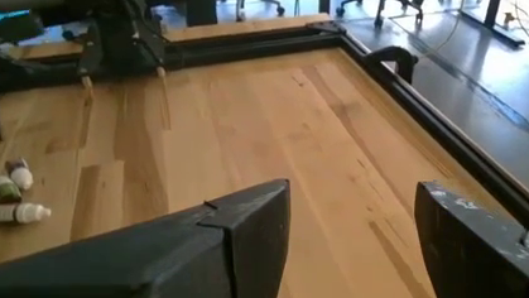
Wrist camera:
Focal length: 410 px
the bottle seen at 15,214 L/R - Left
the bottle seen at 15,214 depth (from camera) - 37.6cm
